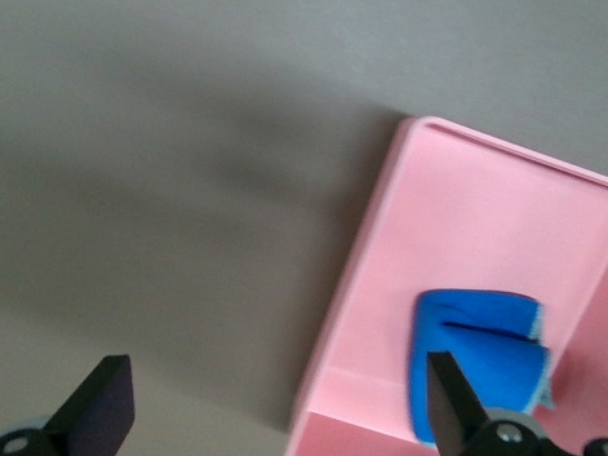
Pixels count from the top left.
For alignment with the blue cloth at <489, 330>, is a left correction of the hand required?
nope
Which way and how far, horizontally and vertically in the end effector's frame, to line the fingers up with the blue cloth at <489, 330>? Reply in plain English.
To line the gripper up with the blue cloth at <489, 330> in its own frame, it should move 17.0 centimetres to the right and 10.7 centimetres down.
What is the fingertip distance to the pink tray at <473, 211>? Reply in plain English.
The Euclidean distance from the gripper fingertips to the pink tray at <473, 211> is 31.1 centimetres.
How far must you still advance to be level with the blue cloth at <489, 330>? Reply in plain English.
The gripper's remaining advance to be level with the blue cloth at <489, 330> is 26.7 centimetres.
